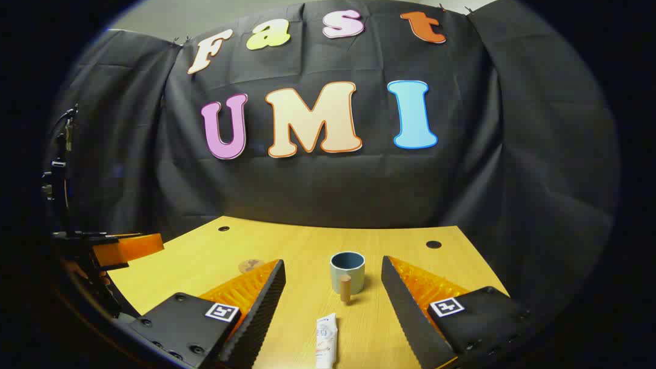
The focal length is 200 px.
The estimated depth of the point at (287, 162) from the camera is 750 millimeters.
The estimated depth of the upright cup at (348, 272) from the camera is 352 millimeters.
The segment joining the point at (173, 232) and the upright cup at (348, 272) has a length of 1249 millimeters.
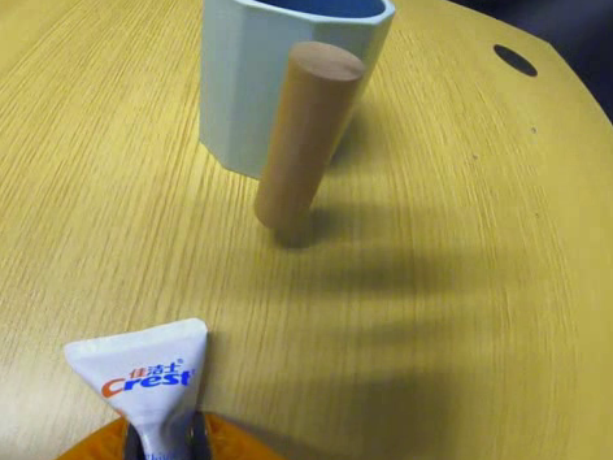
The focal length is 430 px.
The estimated depth of the point at (250, 452) from the camera is 108 millimeters.
The estimated depth of the white toothpaste tube at (147, 378) from the camera is 120 millimeters.
The segment joining the point at (188, 121) and the white toothpaste tube at (147, 378) has a length of 151 millimeters.
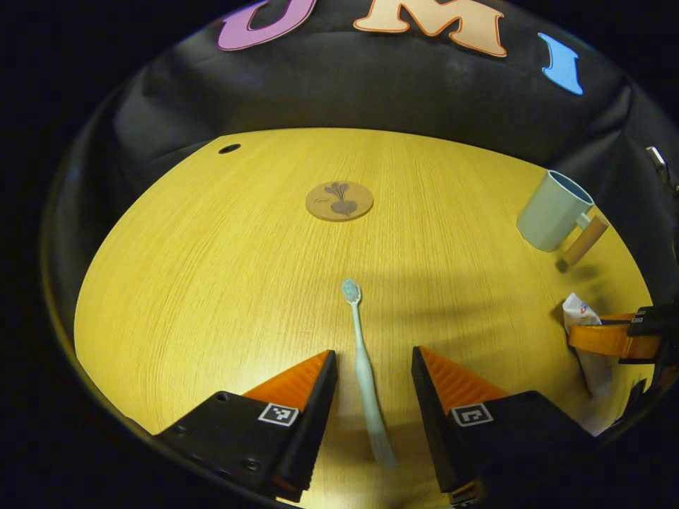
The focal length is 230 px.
The estimated depth of the light blue cup at (552, 211) from the camera is 173 millimeters.
The estimated depth of the wooden desktop at (209, 283) from the camera is 197 millimeters.
The segment joining the pale green toothbrush at (363, 367) and the wooden desktop at (209, 283) has a length of 167 millimeters.
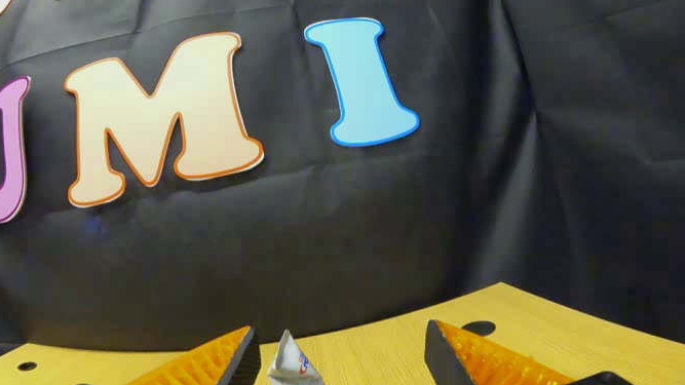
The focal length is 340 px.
The estimated depth of the point at (107, 125) from the camera is 461 millimeters.
The estimated depth of the point at (311, 348) from the camera is 460 millimeters.
The segment joining the point at (353, 34) and the point at (113, 237) has a length of 623 millimeters.
